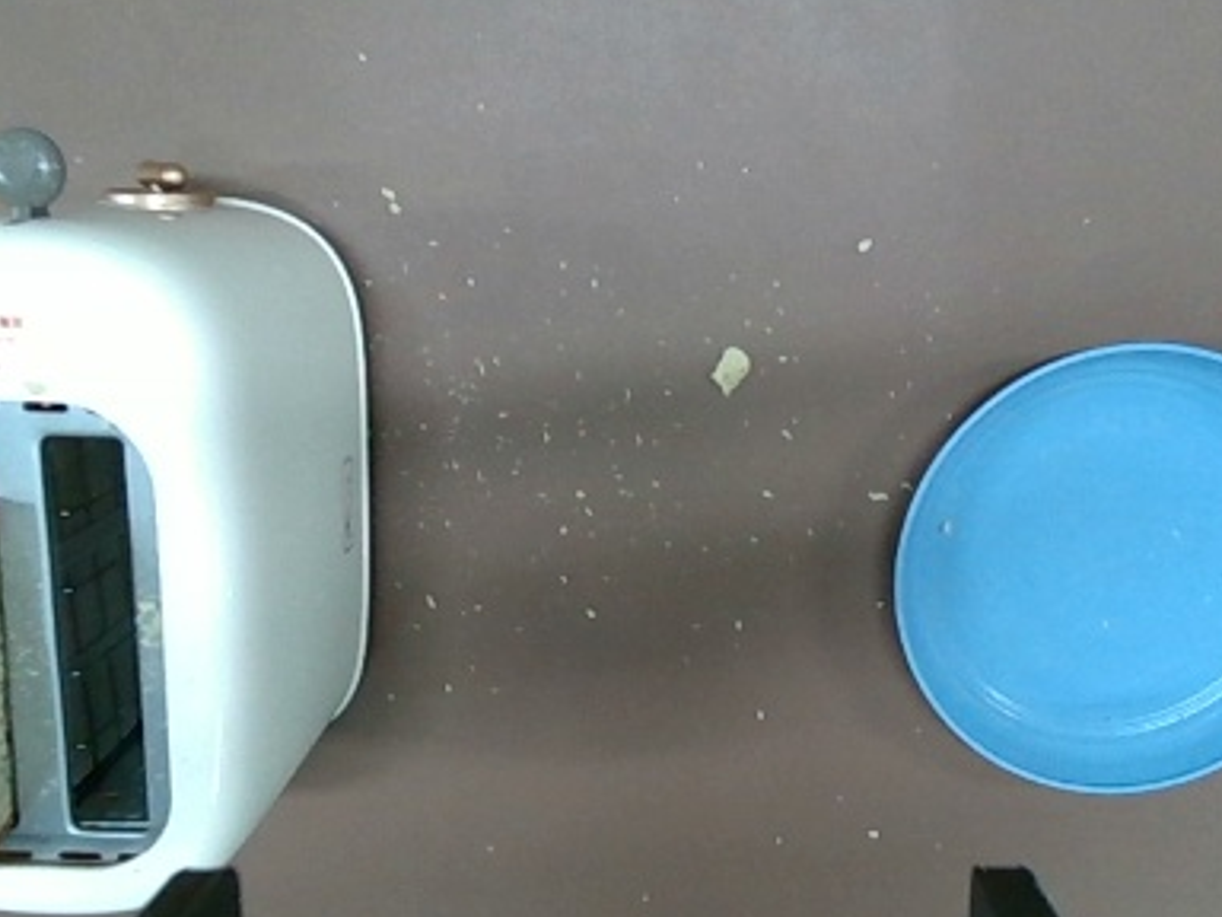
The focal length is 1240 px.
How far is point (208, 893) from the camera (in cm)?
14.1
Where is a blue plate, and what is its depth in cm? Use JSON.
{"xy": [1134, 539], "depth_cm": 53.3}
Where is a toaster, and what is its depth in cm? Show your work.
Position in the image: (144, 351)
Opposite edges: (85, 205), (85, 912)
Size in the image = 912 − 205 = 707 px
Actual size ≈ 22.4 cm
Depth = focal length × actual size ÷ size in the image = 1240 × 22.4 ÷ 707 = 39.3 cm
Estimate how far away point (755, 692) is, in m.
0.552
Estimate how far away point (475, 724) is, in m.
0.554
